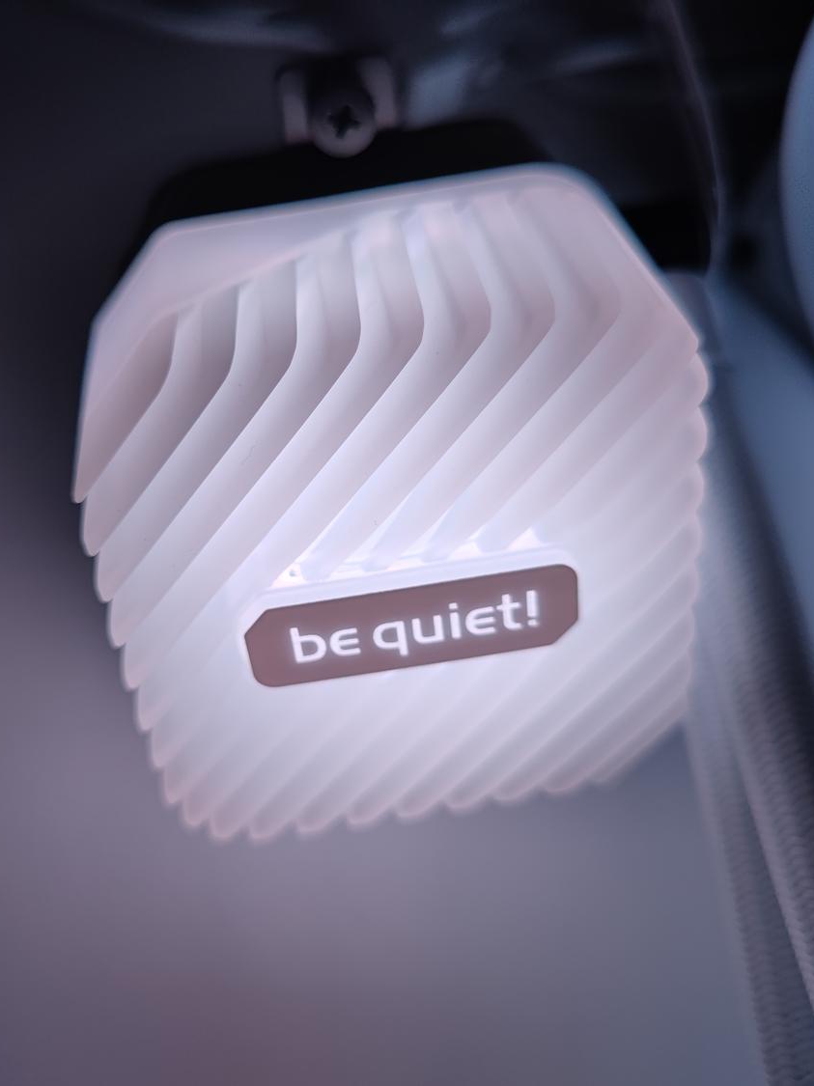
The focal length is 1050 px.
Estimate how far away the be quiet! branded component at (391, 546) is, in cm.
14.3
